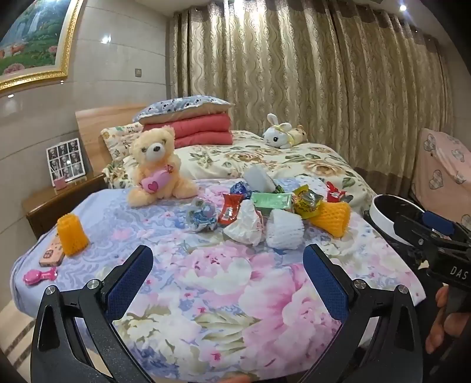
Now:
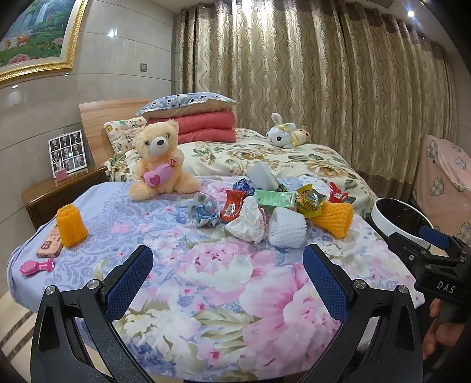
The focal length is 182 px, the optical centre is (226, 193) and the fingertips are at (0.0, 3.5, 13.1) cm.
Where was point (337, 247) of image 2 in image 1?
[335, 246]
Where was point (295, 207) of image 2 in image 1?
[292, 209]
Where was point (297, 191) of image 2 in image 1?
[294, 192]
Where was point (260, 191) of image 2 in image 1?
[257, 194]
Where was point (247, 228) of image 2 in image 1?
[244, 231]
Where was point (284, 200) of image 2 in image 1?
[281, 202]
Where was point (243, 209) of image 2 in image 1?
[240, 212]
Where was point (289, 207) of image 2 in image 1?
[286, 208]
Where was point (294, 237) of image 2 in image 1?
[291, 238]
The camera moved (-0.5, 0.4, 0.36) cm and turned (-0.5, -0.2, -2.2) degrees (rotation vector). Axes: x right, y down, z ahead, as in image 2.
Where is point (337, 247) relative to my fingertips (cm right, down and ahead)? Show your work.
In image 1: (335, 246)
Lens distortion: too large to triangulate
Depth: about 26.4 cm
Right of the camera: about 19.3 cm
Down from the camera: about 9.3 cm
Offset = (right, down, depth) - fingertips = (19.3, 9.3, 26.4) - (0.0, 3.5, 13.1) = (19.3, 5.8, 13.3) cm
Between the fingers? no
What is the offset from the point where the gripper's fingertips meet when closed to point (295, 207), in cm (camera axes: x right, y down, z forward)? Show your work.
In image 1: (292, 209)
Lens distortion: small
Corrected for the turn = (292, 209) rotated by (0.5, 0.2, 2.2) degrees = (292, 210)
Disparity in x = 292 - 295 = -3 px, too small to triangulate
Depth: about 32.3 cm
Right of the camera: about 12.8 cm
Down from the camera: about 2.6 cm
Offset = (right, down, depth) - fingertips = (12.8, 2.6, 32.3) - (0.0, 3.5, 13.1) = (12.8, -0.9, 19.2) cm
Between the fingers? no
